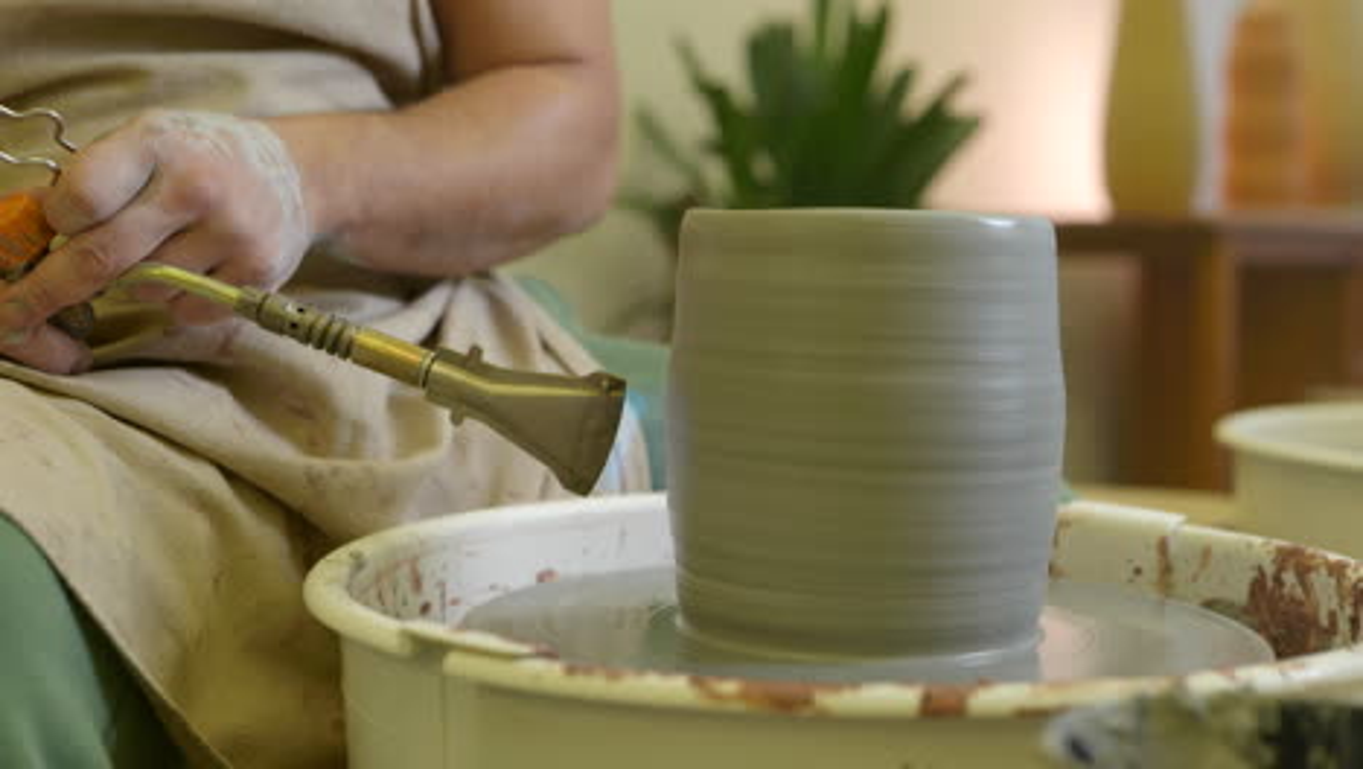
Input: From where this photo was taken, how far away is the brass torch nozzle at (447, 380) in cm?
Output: 112.7 cm
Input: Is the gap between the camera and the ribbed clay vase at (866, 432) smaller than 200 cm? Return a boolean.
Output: true
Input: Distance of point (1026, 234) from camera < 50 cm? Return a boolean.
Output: false
